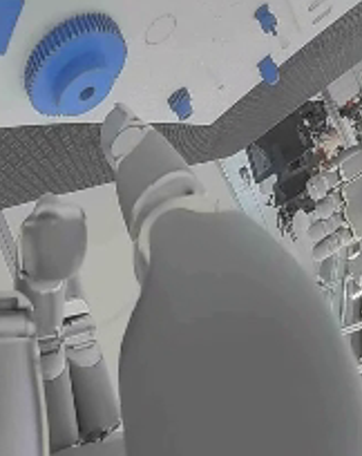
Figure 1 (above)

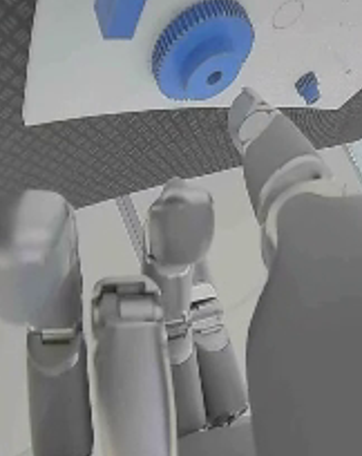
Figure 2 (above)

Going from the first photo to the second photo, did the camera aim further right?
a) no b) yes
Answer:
a
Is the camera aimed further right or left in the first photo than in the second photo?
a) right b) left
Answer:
a
